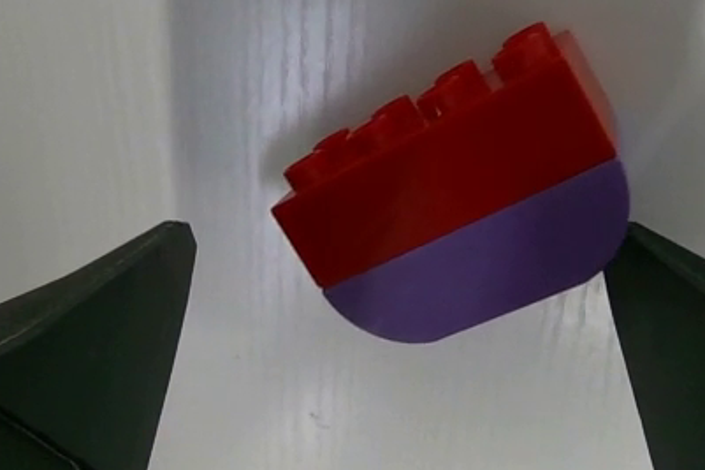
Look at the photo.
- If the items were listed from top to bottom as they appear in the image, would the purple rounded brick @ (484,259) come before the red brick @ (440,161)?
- no
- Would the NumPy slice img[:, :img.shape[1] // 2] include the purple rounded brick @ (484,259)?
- no
